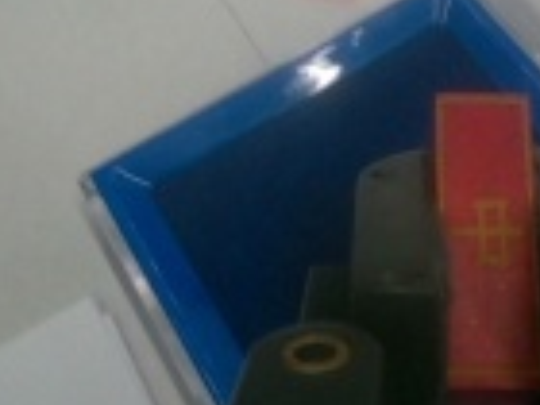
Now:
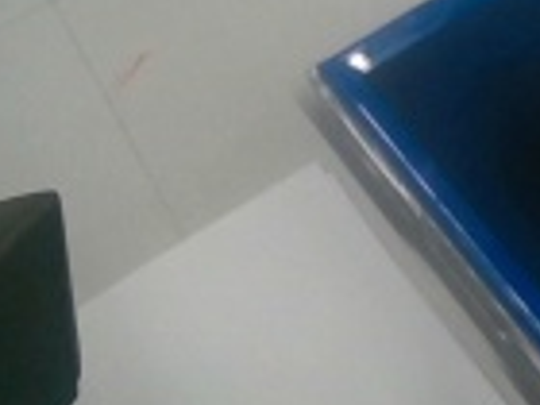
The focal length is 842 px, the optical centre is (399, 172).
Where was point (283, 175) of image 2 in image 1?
[47, 311]
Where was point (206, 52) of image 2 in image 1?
out of view
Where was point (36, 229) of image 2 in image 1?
on the gripper
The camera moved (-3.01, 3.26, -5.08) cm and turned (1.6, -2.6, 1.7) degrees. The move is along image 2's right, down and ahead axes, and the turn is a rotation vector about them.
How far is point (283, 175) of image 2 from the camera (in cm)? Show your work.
Match in image 1: (47, 311)
Lens distortion: small
Corrected for the turn = (47, 311) rotated by (-1.6, 2.6, -1.7) degrees = (94, 342)
Shift in x = 94 - 283 = -189 px
Pixels from centre = 94 - 399 = -305 px
Depth = (focal length * move right - pixels from centre * move ahead) / shift = (842 * (-3.01) - (-305) * (-5.08)) / (-189) = (-2534.42 - 1549.4) / (-189) = -4083.82 / (-189) = 21.6 cm
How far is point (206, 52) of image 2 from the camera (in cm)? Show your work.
Match in image 1: out of view, so can't triangulate
Depth ~ 23.7 cm
